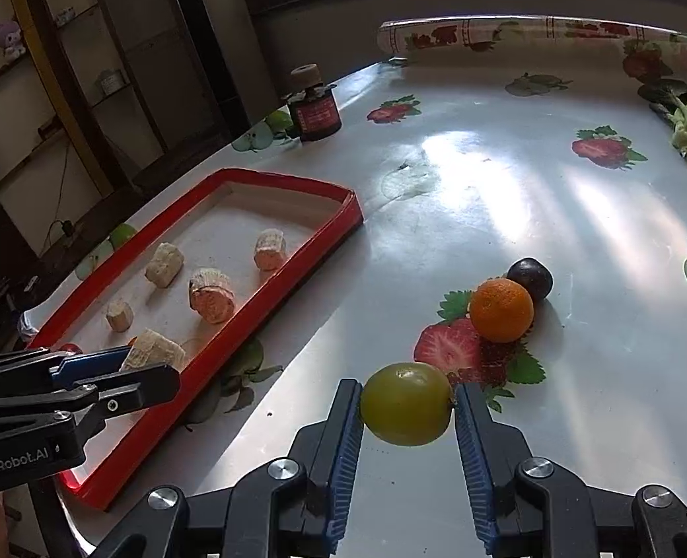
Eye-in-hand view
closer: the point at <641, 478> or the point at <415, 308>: The point at <641, 478>
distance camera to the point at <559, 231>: 26.0 cm
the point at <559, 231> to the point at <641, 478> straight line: 18.1 cm
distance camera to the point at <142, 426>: 21.0 cm
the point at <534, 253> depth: 25.3 cm
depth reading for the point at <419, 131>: 42.7 cm
